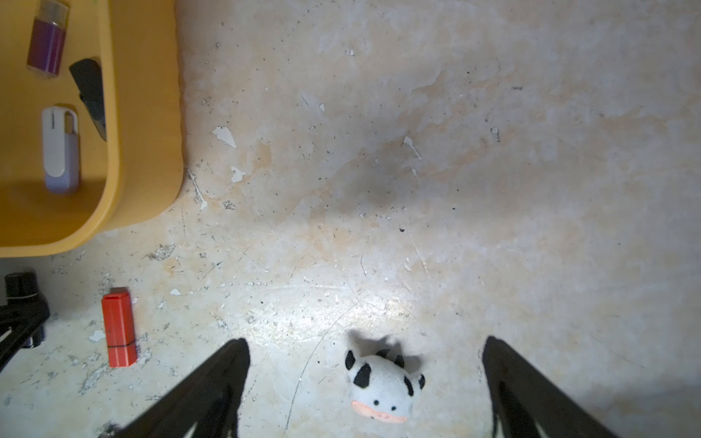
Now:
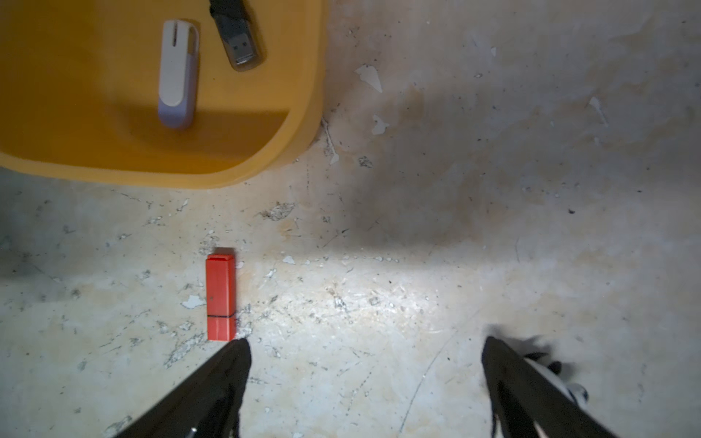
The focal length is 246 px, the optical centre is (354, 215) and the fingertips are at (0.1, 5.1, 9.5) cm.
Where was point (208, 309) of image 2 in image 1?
[108, 341]
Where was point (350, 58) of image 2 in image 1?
[207, 122]
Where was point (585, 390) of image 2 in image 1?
[423, 376]
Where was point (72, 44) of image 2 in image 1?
out of view
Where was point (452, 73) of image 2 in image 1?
[291, 127]
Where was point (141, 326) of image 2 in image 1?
[55, 361]
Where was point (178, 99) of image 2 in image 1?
[61, 170]
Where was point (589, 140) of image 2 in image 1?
[408, 171]
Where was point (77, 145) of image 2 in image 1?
out of view
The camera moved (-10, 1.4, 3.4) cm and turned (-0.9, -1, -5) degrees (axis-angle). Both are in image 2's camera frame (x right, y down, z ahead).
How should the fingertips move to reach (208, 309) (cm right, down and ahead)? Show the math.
In image 1: (108, 341)
Lens distortion: small
With the camera's turn undone = (108, 341) rotated by (0.9, 1, 5) degrees = (109, 313)
Shift in x = 109 - 208 = -99 px
Pixels from centre = 109 - 354 = -245 px
Depth = (focal length * move right - pixels from centre * move ahead) / shift = (246 * (-10) - (-245) * 3.4) / (-99) = (-2460 - (-833)) / (-99) = -1627 / (-99) = 16.4 cm
Right of the camera ~ -9.7 cm
Down from the camera ~ 5.9 cm
Offset = (right, down, depth) - fingertips = (-9.7, 5.9, 16.4) - (0.1, 5.1, 9.5) = (-9.8, 0.8, 6.9) cm
Would closing now pinch that exact spot? no
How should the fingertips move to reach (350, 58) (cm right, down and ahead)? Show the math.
In image 1: (207, 122)
Lens distortion: small
With the camera's turn undone = (207, 122) rotated by (0.9, 1, 5) degrees = (221, 106)
Shift in x = 221 - 350 = -129 px
Pixels from centre = 221 - 354 = -133 px
Depth = (focal length * move right - pixels from centre * move ahead) / shift = (246 * (-10) - (-133) * 3.4) / (-129) = (-2460 - (-452.2)) / (-129) = -2007.8 / (-129) = 15.6 cm
Right of the camera ~ -0.3 cm
Down from the camera ~ -9.3 cm
Offset = (right, down, depth) - fingertips = (-0.3, -9.3, 15.6) - (0.1, 5.1, 9.5) = (-0.4, -14.4, 6.1) cm
Would closing now pinch that exact spot? no
